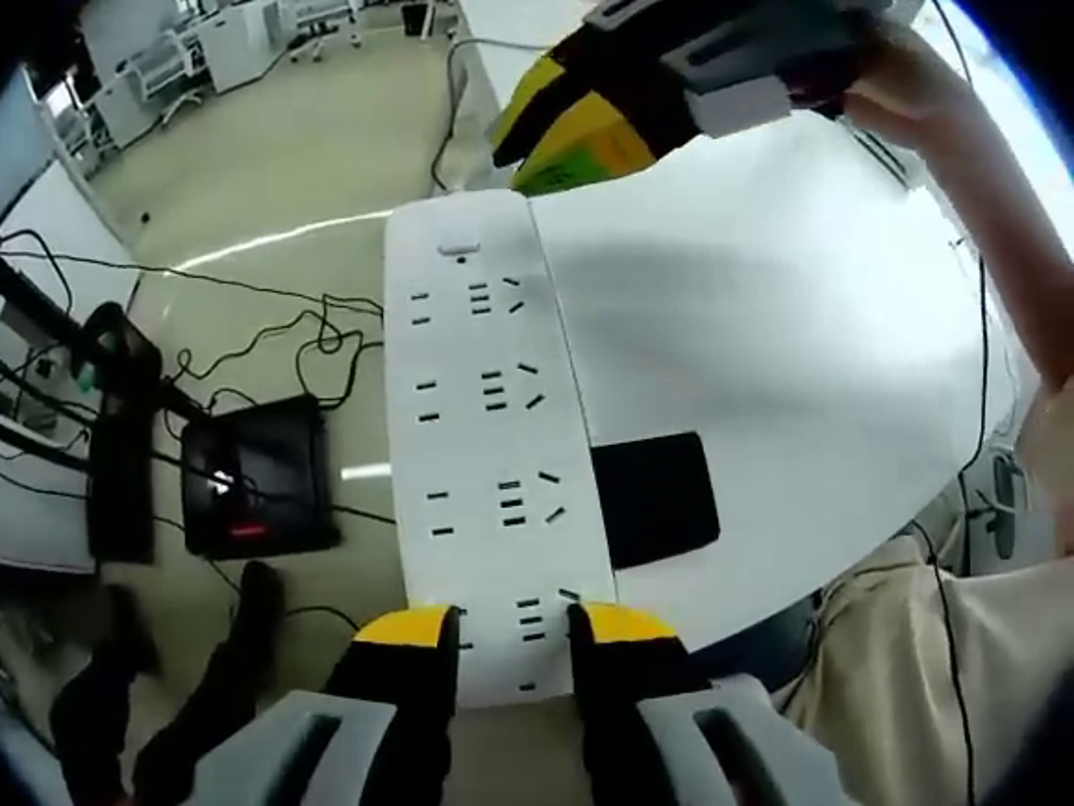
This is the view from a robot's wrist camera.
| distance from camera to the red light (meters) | 0.741 |
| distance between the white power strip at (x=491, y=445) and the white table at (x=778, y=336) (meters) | 0.185 |
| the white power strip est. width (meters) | 0.071 |
